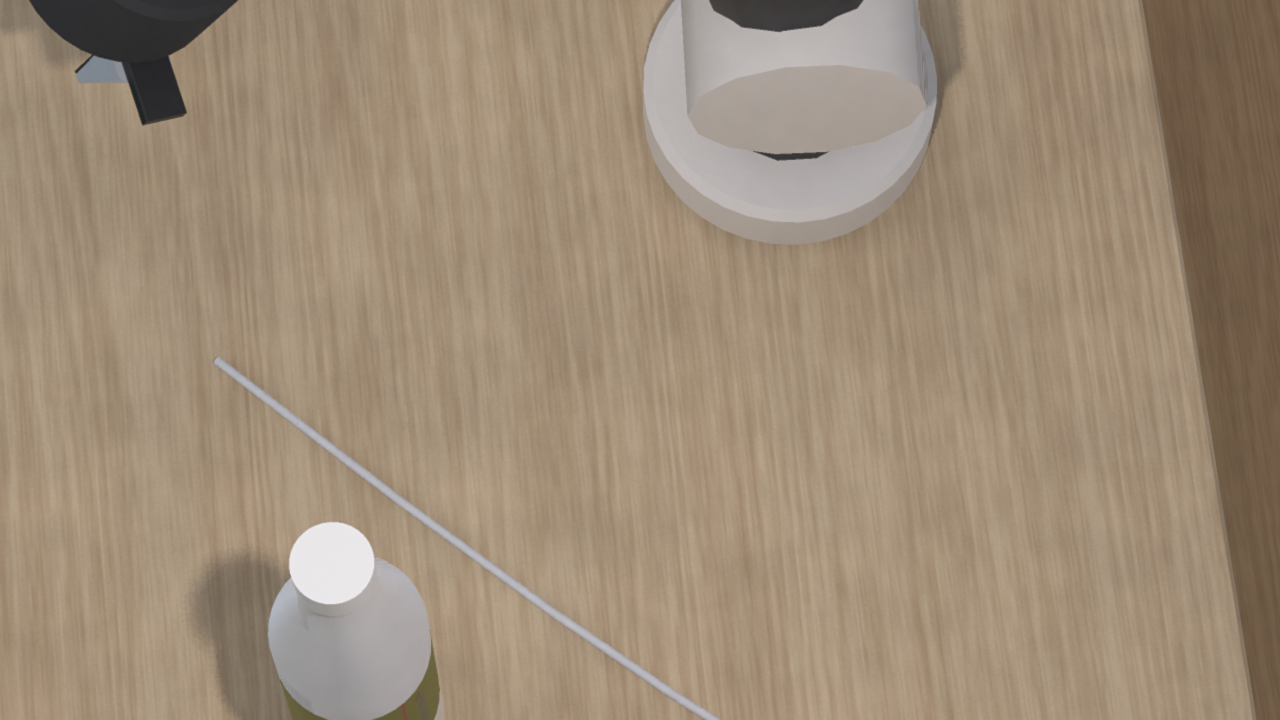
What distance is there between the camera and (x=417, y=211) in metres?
1.786

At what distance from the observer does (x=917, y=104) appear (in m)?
1.662

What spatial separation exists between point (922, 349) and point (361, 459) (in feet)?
0.780

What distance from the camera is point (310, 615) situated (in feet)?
4.991

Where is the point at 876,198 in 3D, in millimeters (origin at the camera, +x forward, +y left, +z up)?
(1757, -98, 67)

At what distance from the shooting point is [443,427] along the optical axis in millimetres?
1756

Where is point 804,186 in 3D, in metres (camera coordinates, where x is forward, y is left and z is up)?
(1.752, -0.068, 0.072)

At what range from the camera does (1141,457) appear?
1.752 m

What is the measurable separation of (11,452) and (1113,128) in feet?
1.583

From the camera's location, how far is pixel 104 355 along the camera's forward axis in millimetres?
1765

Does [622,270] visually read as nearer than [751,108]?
No

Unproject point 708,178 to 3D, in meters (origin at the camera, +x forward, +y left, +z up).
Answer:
(1.753, -0.028, 0.075)

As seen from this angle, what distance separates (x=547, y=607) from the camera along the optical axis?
172.8 centimetres

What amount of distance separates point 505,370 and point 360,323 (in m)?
0.064

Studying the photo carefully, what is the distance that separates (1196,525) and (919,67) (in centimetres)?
23.5

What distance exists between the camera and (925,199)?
1.788 metres

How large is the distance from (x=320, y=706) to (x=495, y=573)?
168mm

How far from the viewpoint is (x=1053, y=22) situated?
1813 mm

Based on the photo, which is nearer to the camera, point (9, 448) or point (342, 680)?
point (342, 680)

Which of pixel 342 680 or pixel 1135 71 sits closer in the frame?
pixel 342 680

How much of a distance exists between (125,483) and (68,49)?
0.196 meters
